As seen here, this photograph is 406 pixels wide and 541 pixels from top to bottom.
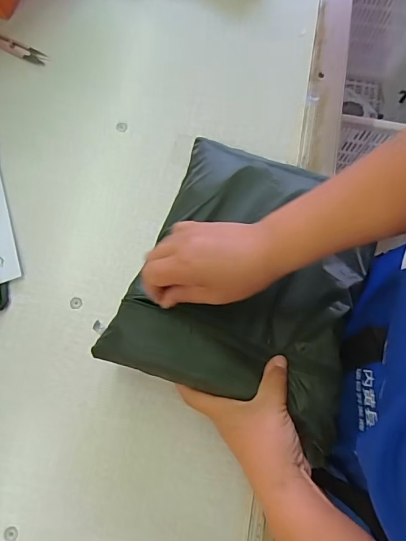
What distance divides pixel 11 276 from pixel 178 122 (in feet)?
0.976

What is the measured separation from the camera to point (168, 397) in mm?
438

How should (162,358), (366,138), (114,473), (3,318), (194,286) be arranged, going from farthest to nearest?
(366,138) > (3,318) > (114,473) > (162,358) > (194,286)

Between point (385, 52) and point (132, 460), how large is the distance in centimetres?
173.6

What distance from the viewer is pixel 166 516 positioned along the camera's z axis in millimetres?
410

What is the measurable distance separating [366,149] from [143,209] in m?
1.002

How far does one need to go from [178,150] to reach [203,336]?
27.3 cm

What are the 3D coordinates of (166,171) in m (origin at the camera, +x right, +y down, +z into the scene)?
(-0.049, -0.132, 0.521)

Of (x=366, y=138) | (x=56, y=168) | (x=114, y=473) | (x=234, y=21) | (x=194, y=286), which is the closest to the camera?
(x=194, y=286)

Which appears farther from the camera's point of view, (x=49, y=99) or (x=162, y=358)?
(x=49, y=99)

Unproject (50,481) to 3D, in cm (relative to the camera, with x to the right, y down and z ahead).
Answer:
(-16.3, 22.4, 41.5)

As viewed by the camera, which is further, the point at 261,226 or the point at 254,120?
the point at 254,120

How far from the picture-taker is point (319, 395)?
36.3cm

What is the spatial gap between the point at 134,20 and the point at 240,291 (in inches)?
18.24

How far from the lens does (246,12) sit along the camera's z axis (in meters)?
0.592

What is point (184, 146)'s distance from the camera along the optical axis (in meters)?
0.530

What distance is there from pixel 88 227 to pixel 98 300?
97mm

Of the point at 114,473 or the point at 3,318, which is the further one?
the point at 3,318

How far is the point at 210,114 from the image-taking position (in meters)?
0.545

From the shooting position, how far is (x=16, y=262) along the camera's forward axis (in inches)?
18.74

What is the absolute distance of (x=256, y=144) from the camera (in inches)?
20.85

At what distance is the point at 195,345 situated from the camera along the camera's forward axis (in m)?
0.378

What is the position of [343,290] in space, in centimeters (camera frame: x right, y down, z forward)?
(14.0, 2.0, 40.3)
